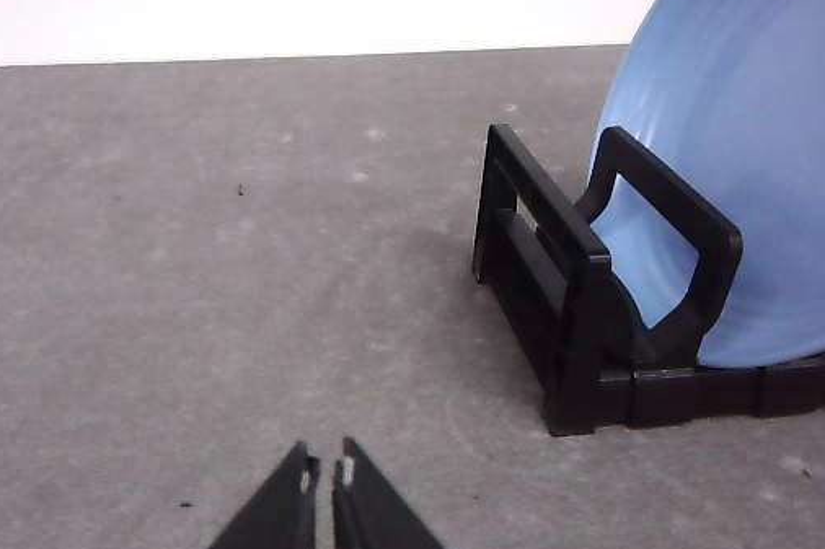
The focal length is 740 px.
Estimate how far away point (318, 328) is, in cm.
34.4
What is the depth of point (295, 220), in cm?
43.1
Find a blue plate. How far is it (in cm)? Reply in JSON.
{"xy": [718, 87], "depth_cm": 33.4}
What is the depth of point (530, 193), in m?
0.296
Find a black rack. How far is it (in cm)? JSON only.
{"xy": [608, 368], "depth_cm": 28.0}
